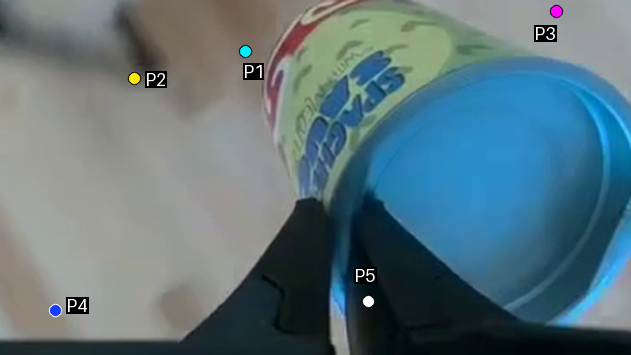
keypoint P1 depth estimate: 33.7 cm.
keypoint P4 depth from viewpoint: 35.6 cm.
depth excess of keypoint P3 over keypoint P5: 26.2 cm.
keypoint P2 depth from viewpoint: 33.8 cm.
